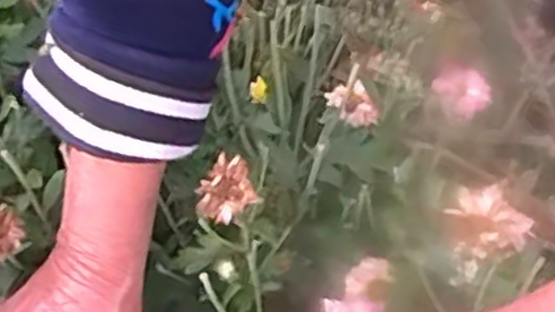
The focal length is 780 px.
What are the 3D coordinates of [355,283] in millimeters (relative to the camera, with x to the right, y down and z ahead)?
(40, 66, 405)

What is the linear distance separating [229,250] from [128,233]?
68mm

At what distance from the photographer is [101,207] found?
0.328 metres

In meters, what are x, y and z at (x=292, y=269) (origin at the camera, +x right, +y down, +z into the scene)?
(0.008, 0.059, 0.408)

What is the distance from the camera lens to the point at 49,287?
1.115 feet

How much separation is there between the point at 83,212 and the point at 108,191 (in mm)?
16

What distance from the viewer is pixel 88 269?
333 mm

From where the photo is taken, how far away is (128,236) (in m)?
0.334

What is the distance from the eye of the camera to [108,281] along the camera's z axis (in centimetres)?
33.3

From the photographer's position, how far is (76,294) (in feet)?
1.090

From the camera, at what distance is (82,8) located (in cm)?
30.8

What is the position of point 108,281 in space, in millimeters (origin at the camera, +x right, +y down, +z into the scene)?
(-73, 54, 333)

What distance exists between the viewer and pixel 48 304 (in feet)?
1.106

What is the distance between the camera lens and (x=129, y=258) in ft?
1.104
